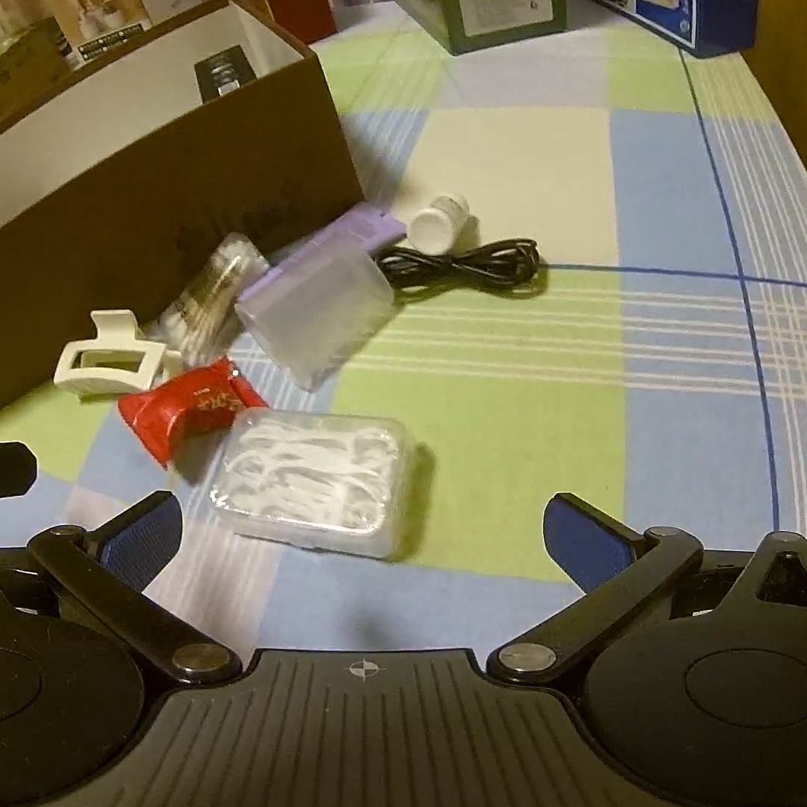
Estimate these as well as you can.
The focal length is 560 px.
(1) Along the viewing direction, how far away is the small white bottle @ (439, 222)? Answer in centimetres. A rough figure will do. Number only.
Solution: 29
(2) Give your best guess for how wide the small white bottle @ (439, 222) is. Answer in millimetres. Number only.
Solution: 26
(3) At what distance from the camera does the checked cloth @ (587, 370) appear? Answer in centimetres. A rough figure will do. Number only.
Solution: 26
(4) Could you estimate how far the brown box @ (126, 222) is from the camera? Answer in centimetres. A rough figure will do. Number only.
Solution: 30
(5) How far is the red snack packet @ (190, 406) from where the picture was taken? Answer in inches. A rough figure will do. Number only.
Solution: 11
